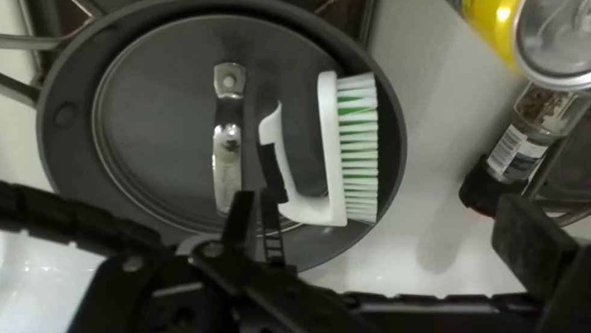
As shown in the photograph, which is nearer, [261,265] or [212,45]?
[261,265]

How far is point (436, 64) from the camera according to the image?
30.2cm

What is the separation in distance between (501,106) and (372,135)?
145 mm

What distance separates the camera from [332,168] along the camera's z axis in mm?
247

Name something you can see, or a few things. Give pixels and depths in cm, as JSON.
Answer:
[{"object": "pan", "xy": [57, 153], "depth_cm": 24.9}]

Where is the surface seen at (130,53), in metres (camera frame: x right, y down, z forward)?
(-0.089, -0.061, 0.239)

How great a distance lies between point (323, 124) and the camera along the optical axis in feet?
0.778

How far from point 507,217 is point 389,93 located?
0.096 metres

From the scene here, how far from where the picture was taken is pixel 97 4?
261mm

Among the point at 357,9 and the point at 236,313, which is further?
the point at 357,9

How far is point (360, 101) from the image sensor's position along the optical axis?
9.09 inches

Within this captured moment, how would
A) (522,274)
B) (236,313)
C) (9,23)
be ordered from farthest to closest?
(9,23), (522,274), (236,313)

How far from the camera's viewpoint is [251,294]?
0.092 m

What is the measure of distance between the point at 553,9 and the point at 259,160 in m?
0.162

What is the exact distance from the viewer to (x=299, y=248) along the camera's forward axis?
1.024 ft

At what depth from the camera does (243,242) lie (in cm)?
12.6

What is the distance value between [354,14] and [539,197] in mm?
247

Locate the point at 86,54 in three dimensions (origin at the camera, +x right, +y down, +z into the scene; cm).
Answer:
(-10.4, -5.6, 22.0)
